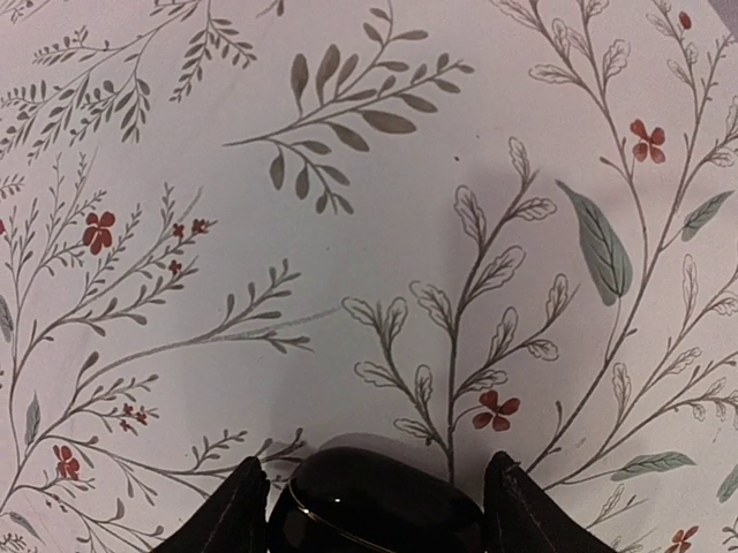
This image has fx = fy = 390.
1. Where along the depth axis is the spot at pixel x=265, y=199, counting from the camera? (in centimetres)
9.8
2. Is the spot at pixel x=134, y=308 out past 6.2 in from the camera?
no
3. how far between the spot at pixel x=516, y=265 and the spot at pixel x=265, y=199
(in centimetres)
6.5
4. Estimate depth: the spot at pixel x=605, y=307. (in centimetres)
9.1
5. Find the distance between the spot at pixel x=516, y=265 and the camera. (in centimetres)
9.3
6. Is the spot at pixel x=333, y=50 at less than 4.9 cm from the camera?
no
